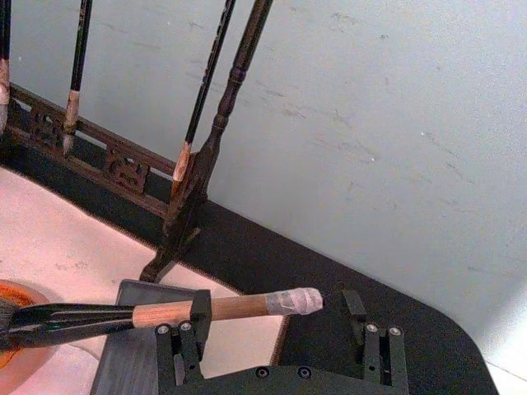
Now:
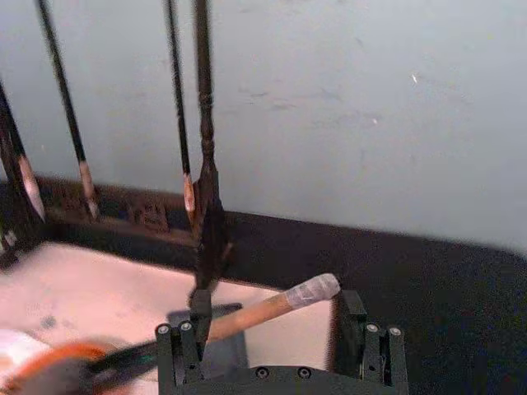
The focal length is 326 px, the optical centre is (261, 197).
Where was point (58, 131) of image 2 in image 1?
[44, 49]
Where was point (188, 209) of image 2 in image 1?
[175, 179]
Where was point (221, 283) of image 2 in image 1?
[177, 266]
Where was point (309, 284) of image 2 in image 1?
[292, 293]
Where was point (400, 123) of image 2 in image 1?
[395, 168]
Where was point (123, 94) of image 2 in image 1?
[134, 39]
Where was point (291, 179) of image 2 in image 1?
[275, 186]
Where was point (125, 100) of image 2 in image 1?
[134, 47]
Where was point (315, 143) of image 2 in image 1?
[311, 159]
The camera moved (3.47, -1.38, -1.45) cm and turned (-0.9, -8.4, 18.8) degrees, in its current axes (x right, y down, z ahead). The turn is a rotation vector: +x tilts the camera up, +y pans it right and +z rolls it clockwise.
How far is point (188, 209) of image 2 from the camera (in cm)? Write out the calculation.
Same point in image 1: (175, 179)
Lens distortion: small
Without the rotation = (175, 179) rotated by (0.9, 8.4, -18.8) degrees = (222, 195)
Shift in x = 222 - 188 = 34 px
Pixels from centre = 222 - 261 = -39 px
Depth = (focal length × move right - pixels from centre × move ahead) / shift = (326 × 3.47 - (-39) × (-1.45)) / 34 = (1131.22 - 56.55) / 34 = 1074.67 / 34 = 31.6 cm
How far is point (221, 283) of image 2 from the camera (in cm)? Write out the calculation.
Same point in image 1: (177, 266)
Lens distortion: small
Without the rotation = (177, 266) rotated by (0.9, 8.4, -18.8) degrees = (251, 274)
Shift in x = 251 - 221 = 30 px
Pixels from centre = 251 - 261 = -10 px
Depth = (focal length × move right - pixels from centre × move ahead) / shift = (326 × 3.47 - (-10) × (-1.45)) / 30 = (1131.22 - 14.5) / 30 = 1116.72 / 30 = 37.2 cm
